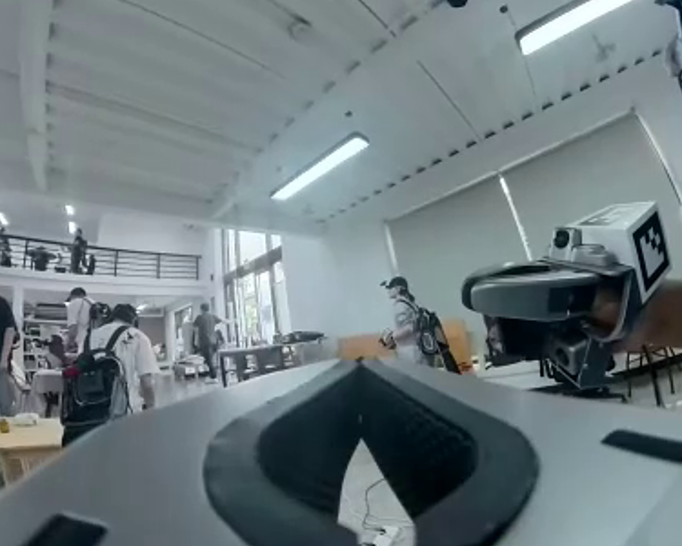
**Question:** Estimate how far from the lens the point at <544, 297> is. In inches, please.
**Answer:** 6.5 inches.

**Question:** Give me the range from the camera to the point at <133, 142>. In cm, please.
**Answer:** 181.1 centimetres.

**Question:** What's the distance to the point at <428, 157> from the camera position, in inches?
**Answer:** 115.8 inches.

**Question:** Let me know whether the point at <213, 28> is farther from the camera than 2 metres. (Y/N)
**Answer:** N.

